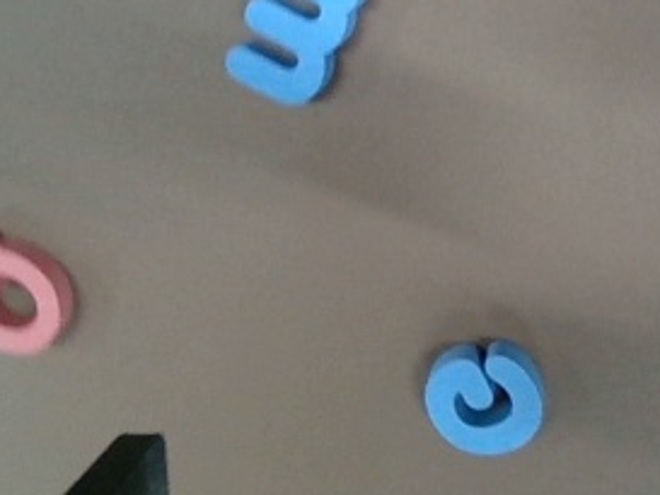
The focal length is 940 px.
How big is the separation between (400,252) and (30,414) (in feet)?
0.433

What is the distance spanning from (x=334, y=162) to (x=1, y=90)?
0.092 m

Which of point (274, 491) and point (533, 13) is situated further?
point (274, 491)

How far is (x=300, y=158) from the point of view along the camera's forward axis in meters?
0.250

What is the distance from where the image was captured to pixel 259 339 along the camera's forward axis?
27.8 cm

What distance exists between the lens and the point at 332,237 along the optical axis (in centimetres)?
25.8

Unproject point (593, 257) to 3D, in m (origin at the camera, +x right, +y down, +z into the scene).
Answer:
(0.068, 0.003, 0.239)

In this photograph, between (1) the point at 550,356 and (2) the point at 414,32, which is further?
(1) the point at 550,356

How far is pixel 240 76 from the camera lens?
0.776 ft

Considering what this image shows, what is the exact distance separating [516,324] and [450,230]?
1.27 inches

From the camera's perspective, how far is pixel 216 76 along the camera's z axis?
246mm

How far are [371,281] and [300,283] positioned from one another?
0.020 meters

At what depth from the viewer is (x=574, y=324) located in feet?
0.817

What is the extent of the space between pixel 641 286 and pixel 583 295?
0.051ft

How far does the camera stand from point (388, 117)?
238 mm

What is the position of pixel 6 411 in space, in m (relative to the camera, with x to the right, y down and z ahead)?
(-0.096, 0.048, 0.315)

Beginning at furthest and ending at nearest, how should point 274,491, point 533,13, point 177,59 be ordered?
point 274,491
point 177,59
point 533,13

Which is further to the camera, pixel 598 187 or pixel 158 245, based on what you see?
pixel 158 245

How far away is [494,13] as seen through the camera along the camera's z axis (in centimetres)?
21.9

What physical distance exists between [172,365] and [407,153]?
0.099 m

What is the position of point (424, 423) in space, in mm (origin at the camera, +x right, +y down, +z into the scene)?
(28, 50, 276)

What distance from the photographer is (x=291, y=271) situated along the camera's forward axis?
26.6 centimetres

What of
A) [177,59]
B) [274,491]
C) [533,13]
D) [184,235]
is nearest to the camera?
[533,13]
